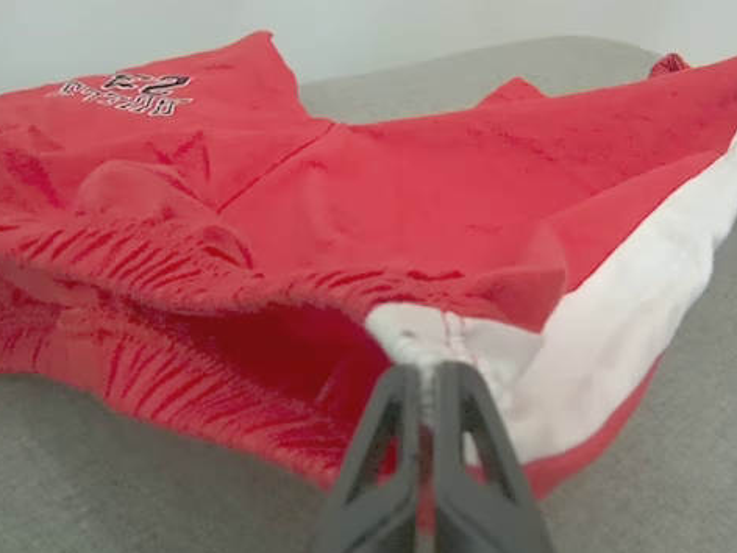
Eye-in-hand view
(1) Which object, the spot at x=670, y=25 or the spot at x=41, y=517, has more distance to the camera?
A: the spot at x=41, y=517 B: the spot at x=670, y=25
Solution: B
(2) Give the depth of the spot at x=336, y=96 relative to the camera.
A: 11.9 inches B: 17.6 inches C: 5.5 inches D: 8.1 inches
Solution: B
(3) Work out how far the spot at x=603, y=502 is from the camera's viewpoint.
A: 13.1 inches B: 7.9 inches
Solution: B
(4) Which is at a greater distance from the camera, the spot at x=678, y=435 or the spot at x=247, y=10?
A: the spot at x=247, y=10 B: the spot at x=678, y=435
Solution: A
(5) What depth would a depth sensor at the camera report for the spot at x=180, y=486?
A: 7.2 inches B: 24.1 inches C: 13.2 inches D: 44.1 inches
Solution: A
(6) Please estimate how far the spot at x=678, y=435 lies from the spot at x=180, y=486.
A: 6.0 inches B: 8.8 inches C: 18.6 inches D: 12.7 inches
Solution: A
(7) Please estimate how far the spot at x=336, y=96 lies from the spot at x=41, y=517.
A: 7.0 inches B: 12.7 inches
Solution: B
